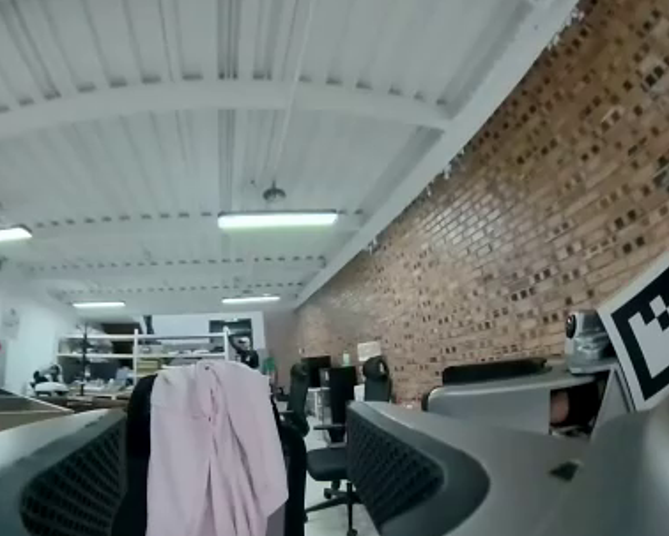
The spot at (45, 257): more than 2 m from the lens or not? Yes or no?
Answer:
Yes.
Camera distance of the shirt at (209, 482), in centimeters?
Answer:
Depth: 39.0 cm.
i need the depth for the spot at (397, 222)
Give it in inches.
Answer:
The camera is 113.0 in from the spot at (397, 222).
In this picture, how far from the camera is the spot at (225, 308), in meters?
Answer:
I'd say 4.566 m.
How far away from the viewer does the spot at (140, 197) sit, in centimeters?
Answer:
Around 222.2 cm.
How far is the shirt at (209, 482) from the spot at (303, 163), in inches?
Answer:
They're about 99.4 in apart.
